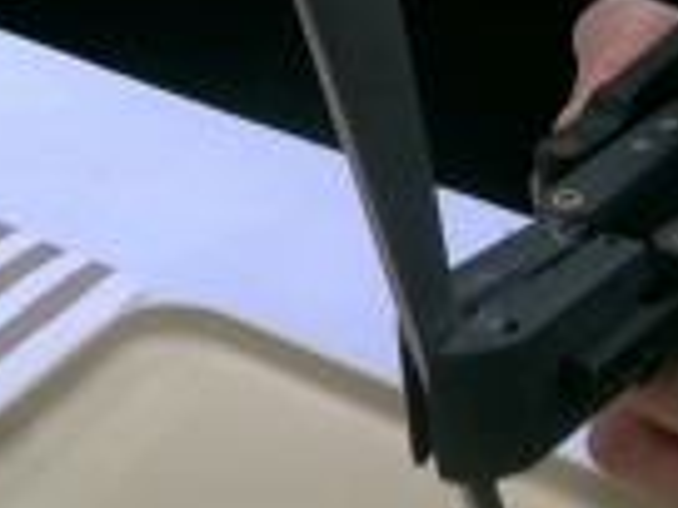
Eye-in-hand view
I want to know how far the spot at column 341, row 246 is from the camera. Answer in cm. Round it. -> 48 cm.
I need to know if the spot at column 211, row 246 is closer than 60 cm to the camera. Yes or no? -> Yes.
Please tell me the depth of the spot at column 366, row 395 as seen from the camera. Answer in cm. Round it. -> 36 cm.
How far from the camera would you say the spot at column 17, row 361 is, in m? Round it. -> 0.34 m.
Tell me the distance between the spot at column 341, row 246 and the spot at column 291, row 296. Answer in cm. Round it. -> 5 cm.
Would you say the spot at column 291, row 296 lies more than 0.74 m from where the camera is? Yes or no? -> No.
